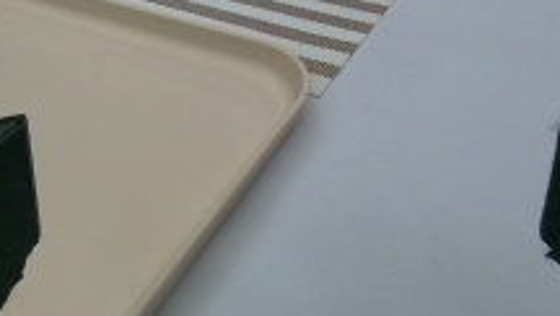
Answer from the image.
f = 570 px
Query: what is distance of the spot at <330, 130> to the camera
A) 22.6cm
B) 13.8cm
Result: A)
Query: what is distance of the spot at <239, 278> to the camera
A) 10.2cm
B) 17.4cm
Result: B)
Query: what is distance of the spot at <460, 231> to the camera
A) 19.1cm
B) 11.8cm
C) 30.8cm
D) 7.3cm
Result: A)
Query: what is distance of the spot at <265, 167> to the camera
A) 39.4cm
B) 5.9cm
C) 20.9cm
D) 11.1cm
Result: C)
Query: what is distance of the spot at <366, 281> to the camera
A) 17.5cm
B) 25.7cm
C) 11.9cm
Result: A)
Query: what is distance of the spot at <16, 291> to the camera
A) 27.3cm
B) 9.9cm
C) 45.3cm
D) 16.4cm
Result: D)
